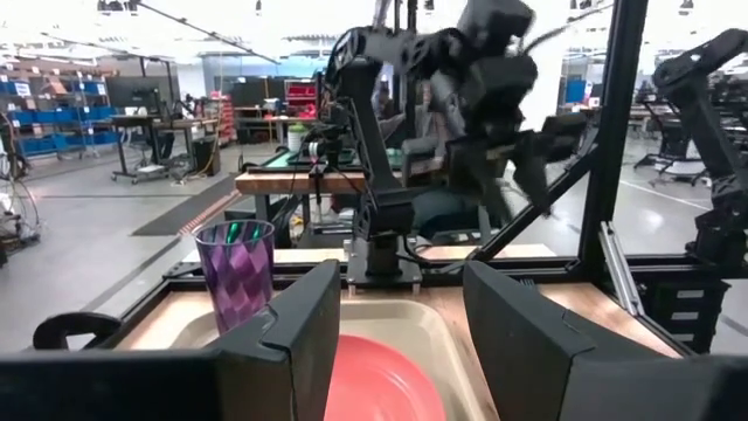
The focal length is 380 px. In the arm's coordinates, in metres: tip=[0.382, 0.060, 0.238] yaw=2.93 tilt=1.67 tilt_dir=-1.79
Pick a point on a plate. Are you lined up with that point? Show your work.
Plate: pixel (382, 390)
Spot straight below the gripper: below the picture
Error right in the picture: about -0.010 m
Error up in the picture: about 0.243 m
Picture right, in the arm's axes = (cos(yaw), sin(yaw)) = (cos(2.93), sin(2.93)) = (-0.978, 0.210)
Picture up, in the arm's axes = (-sin(yaw), cos(yaw)) = (-0.210, -0.978)
Move = error right * picture right + error up * picture up = -0.010 * (-0.978, 0.210) + 0.243 * (-0.210, -0.978) = (-0.041, -0.240) m
Target = tip + move = (0.382, 0.060) + (-0.041, -0.240) = (0.341, -0.180) m
Length of the move = sqrt((-0.041)^2 + (-0.240)^2) = 0.243 m
Lined up (within 0.02 m)? 0.243 >= 0.02, so no
